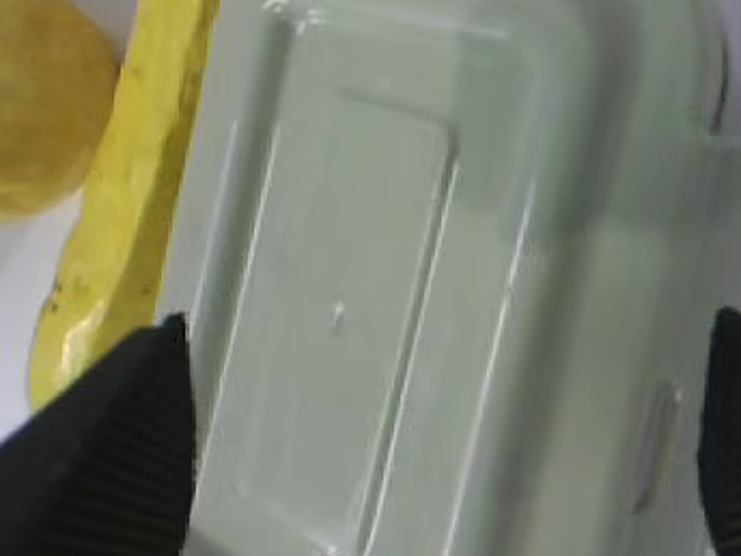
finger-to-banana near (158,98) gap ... 14.7 cm
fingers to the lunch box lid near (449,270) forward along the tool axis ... 3.8 cm
